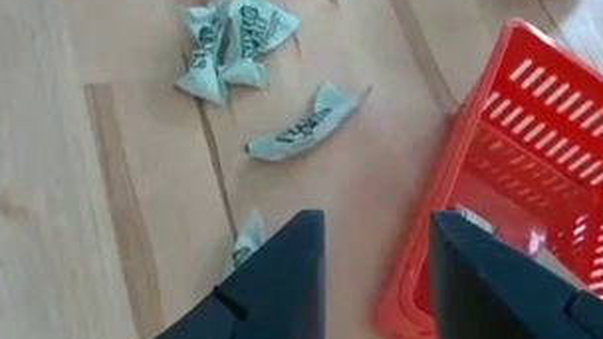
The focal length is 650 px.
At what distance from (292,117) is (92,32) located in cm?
9.3

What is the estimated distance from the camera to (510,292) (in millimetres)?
79

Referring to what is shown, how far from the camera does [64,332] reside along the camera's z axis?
8.86 inches

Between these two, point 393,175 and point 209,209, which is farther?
point 393,175

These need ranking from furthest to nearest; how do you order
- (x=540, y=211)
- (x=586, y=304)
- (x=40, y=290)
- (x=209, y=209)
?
1. (x=540, y=211)
2. (x=209, y=209)
3. (x=40, y=290)
4. (x=586, y=304)

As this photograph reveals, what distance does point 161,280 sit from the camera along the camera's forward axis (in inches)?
9.55

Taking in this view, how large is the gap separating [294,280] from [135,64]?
215 mm

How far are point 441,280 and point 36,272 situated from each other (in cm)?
17.0

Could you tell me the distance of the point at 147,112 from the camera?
268 mm

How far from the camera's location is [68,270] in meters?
0.233

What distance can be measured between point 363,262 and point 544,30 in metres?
0.197

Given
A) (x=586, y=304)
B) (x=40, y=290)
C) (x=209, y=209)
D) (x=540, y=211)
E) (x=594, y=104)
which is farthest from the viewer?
(x=540, y=211)

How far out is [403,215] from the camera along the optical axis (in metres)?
0.289

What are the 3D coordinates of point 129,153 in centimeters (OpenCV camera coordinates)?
(-6.7, -0.7, 25.8)

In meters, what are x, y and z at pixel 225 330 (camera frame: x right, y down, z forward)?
(-0.008, 0.016, 0.068)

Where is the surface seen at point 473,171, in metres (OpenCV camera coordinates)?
(0.082, 0.001, 0.308)

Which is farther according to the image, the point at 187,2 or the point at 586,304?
the point at 187,2

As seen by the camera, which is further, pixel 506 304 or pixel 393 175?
pixel 393 175

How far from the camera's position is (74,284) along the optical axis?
0.232 meters

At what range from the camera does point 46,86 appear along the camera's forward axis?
25.8 centimetres

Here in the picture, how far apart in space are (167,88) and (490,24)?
19.1cm

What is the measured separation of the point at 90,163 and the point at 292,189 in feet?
0.267

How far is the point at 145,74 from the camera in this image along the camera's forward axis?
10.82 inches
